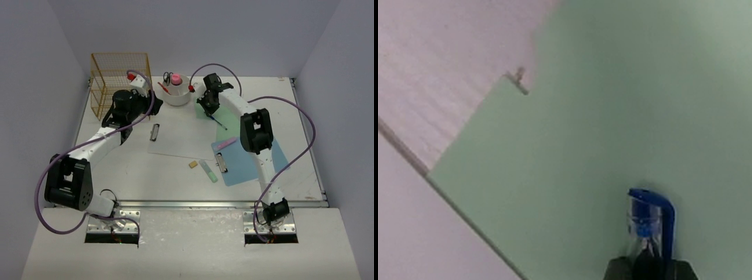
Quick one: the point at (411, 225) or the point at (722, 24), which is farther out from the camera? the point at (411, 225)
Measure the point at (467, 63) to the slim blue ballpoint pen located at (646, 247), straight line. 6.3 centimeters
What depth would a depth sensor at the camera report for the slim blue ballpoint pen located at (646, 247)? 13.9 centimeters
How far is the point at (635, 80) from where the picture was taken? 13.1 centimeters
